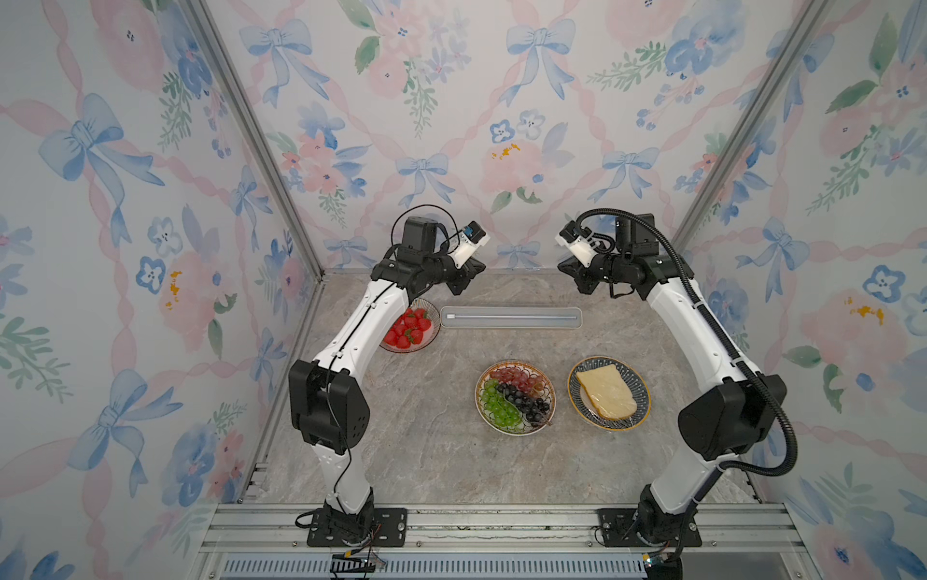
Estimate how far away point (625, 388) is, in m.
0.924
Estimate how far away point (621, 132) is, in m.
0.914
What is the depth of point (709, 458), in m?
0.518
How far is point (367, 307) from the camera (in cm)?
55.9
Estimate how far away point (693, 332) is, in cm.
52.0
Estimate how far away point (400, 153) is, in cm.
95.6
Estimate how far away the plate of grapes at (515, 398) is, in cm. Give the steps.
True size ≈ 19.7 cm
Edge pixels: (515, 360), (515, 436)
Size in pixels = 436 - 360 = 76 px
Focal length ≈ 360 px
Depth = focal length × true size / size in pixels = 360 × 19.7 / 76 = 93.3 cm
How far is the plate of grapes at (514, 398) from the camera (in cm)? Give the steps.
True size ≈ 21.0 cm
Edge pixels: (473, 398), (556, 398)
Size in pixels = 556 - 473 = 83 px
Depth = focal length × true size / size in pixels = 360 × 21.0 / 83 = 91.1 cm
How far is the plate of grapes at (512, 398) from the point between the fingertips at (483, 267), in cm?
33.4
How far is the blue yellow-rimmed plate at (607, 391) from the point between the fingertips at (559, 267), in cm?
34.7
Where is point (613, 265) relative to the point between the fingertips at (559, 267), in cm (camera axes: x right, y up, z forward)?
6.6, -1.3, -14.5
